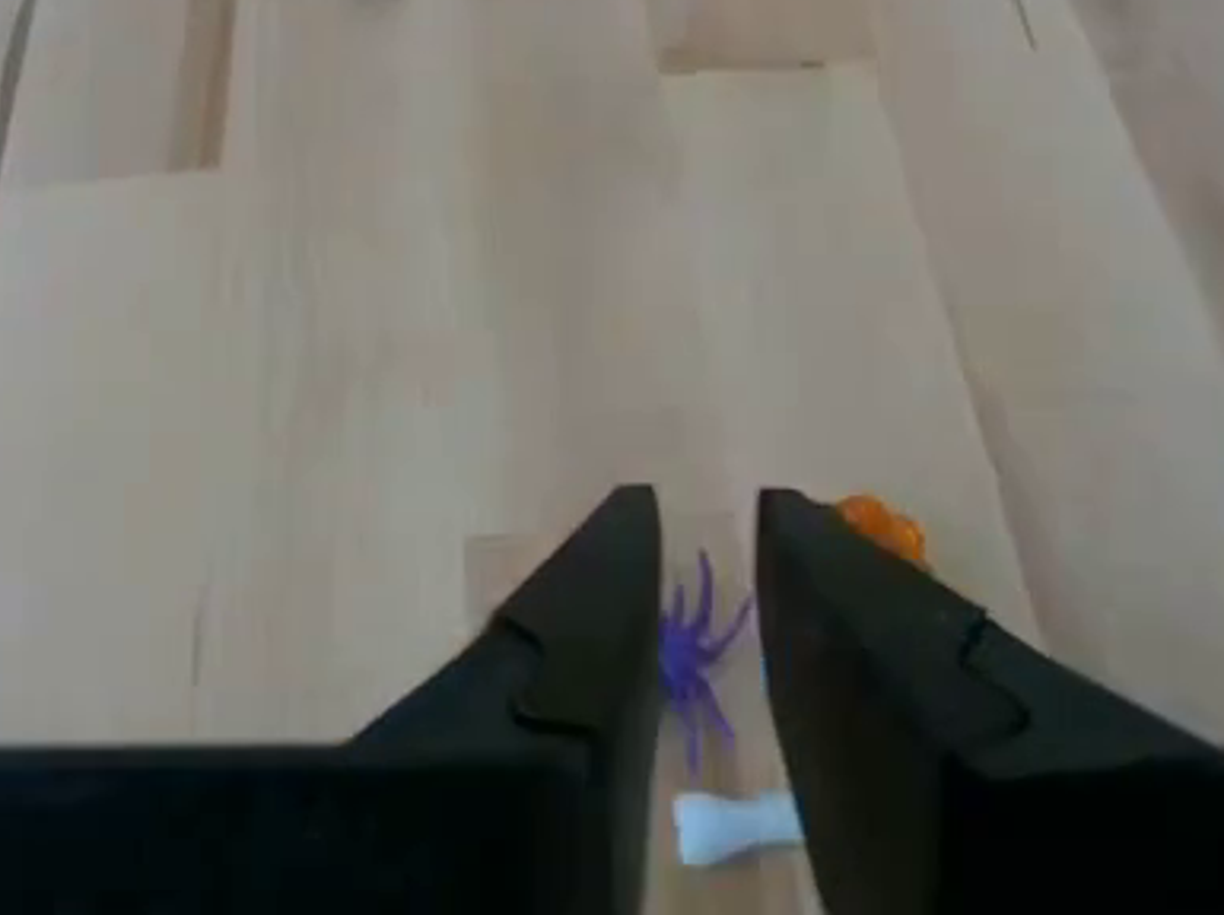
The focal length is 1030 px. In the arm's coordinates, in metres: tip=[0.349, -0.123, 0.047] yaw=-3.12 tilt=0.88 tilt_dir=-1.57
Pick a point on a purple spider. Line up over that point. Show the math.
Purple spider: pixel (701, 646)
Going straight down, the gripper lands at: (680, 656)
Gap right in the image ~ 0.003 m
Gap up in the image ~ 0.002 m
Image right, in the arm's axes = (cos(yaw), sin(yaw)) = (cos(-3.12), sin(-3.12)) = (-1.000, -0.022)
Image up, in the arm's axes = (-sin(yaw), cos(yaw)) = (0.022, -1.000)
Move = gap right * image right + gap up * image up = 0.003 * (-1.000, -0.022) + 0.002 * (0.022, -1.000) = (-0.003, -0.002) m
Goal = tip + move = (0.349, -0.123) + (-0.003, -0.002) = (0.346, -0.125) m
Length of the move = sqrt((-0.003)**2 + (-0.002)**2) = 0.004 m
Lined up to begin with (within 0.02 m)? 0.004 < 0.02, so yes
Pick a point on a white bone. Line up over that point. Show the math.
White bone: pixel (732, 830)
Going straight down, the gripper lands at: (680, 656)
Gap right in the image ~ 0.006 m
Gap up in the image ~ -0.024 m
Image right, in the arm's axes = (cos(yaw), sin(yaw)) = (cos(-3.12), sin(-3.12)) = (-1.000, -0.022)
Image up, in the arm's axes = (-sin(yaw), cos(yaw)) = (0.022, -1.000)
Move = gap right * image right + gap up * image up = 0.006 * (-1.000, -0.022) + (-0.024) * (0.022, -1.000) = (-0.007, 0.024) m
Goal = tip + move = (0.349, -0.123) + (-0.007, 0.024) = (0.342, -0.099) m
Length of the move = sqrt((-0.007)**2 + 0.024**2) = 0.025 m
Lined up to begin with (within 0.02 m)? 0.025 >= 0.02, so no
